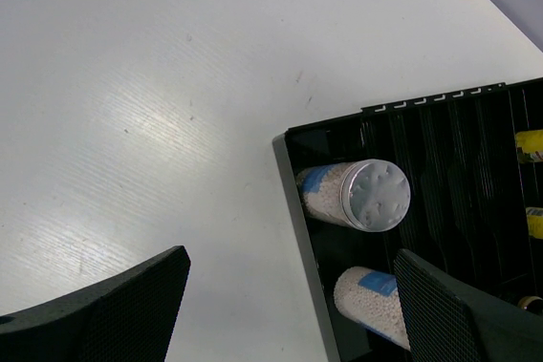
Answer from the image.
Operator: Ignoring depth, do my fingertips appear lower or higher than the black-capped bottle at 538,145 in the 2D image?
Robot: lower
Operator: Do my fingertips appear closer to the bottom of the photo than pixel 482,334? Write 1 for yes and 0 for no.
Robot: 0
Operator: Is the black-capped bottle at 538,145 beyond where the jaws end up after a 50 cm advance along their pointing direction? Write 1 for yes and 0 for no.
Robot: 0
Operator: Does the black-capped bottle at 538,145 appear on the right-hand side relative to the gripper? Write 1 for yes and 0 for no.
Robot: 1
